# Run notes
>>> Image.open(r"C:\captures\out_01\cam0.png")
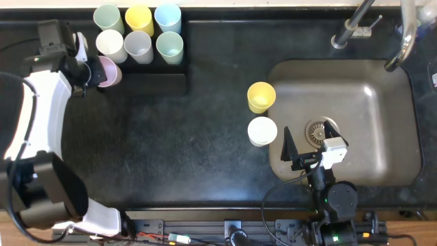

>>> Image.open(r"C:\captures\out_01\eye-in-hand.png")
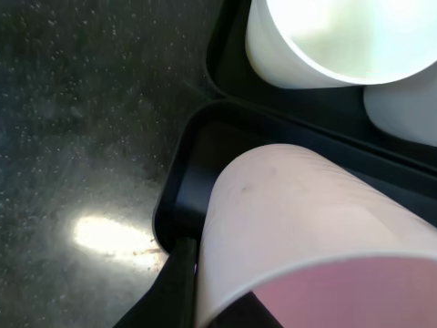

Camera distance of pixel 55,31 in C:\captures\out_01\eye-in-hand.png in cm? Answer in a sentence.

By my estimate, pixel 55,31 in C:\captures\out_01\eye-in-hand.png is 17.8 centimetres from the camera.

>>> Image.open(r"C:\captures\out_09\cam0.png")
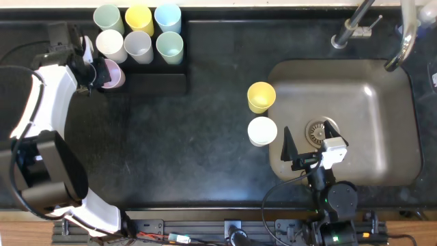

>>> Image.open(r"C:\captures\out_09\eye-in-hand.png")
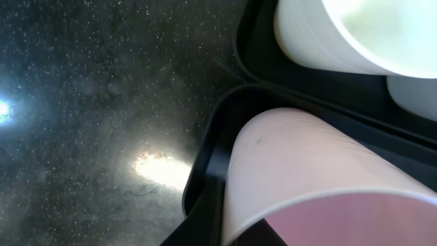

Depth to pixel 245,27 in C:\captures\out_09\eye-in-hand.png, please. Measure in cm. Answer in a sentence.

The camera is separated from pixel 245,27 in C:\captures\out_09\eye-in-hand.png by 14.5 centimetres.

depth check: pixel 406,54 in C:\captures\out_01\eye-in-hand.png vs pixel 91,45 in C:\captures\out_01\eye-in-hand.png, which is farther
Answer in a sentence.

Between pixel 406,54 in C:\captures\out_01\eye-in-hand.png and pixel 91,45 in C:\captures\out_01\eye-in-hand.png, the object deeper in the scene is pixel 91,45 in C:\captures\out_01\eye-in-hand.png.

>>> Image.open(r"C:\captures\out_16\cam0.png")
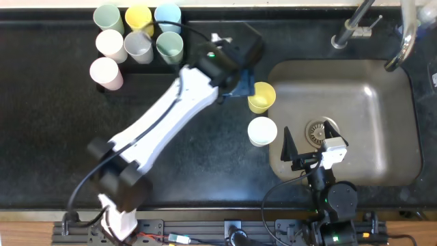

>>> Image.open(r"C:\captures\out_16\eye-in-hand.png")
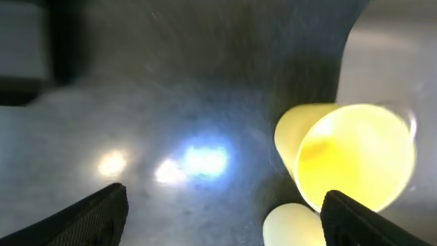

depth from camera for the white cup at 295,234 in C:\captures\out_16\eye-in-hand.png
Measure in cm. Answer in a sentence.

The distance from the camera to the white cup at 295,234 in C:\captures\out_16\eye-in-hand.png comes out to 20.6 centimetres.

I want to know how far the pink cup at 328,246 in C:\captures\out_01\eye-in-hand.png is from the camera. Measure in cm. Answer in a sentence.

The camera is separated from the pink cup at 328,246 in C:\captures\out_01\eye-in-hand.png by 6.4 centimetres.

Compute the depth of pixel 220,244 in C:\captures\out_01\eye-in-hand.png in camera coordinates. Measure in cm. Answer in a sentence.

The distance from the camera to pixel 220,244 in C:\captures\out_01\eye-in-hand.png comes out to 8.3 centimetres.

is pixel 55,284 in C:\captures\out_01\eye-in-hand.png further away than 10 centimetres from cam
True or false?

True

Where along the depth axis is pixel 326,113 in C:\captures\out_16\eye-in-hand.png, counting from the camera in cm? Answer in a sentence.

The camera sees pixel 326,113 in C:\captures\out_16\eye-in-hand.png at a depth of 17.9 centimetres.

